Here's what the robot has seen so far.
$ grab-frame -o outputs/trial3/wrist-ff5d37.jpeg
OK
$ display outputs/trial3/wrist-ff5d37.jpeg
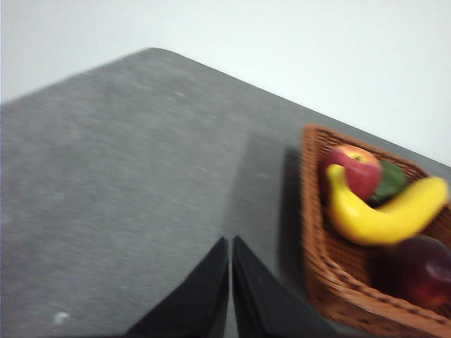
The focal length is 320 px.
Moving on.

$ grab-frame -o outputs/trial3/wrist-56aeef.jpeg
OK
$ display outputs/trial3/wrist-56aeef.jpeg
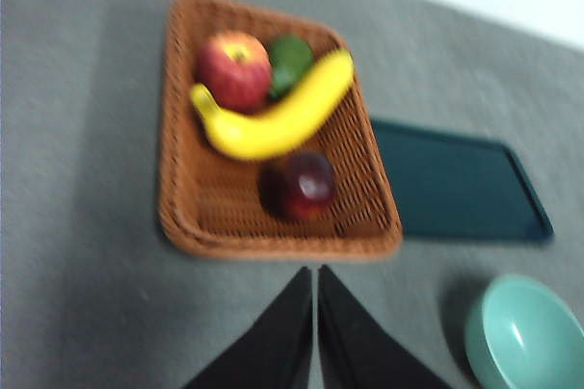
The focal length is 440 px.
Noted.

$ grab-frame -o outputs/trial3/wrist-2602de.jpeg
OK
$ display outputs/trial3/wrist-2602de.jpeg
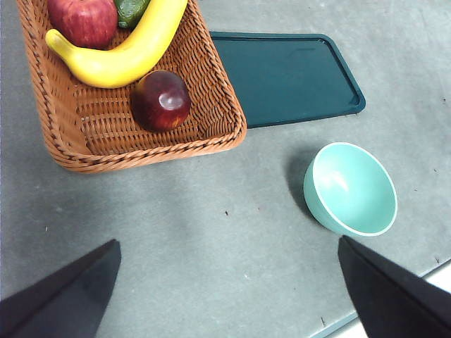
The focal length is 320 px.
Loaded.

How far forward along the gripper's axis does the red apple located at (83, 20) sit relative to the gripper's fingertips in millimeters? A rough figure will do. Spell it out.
Two hundred fifty-two millimetres
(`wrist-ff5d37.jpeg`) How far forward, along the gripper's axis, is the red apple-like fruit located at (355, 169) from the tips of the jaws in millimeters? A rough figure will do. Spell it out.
Two hundred sixteen millimetres
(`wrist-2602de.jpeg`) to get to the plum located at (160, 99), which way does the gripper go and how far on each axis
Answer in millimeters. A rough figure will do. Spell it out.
Seventy-two millimetres to the left, then twenty-four millimetres up, then two hundred twenty-two millimetres forward
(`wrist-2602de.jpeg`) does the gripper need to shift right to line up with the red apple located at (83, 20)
No
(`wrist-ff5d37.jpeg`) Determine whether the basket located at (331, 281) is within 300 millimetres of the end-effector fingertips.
Yes
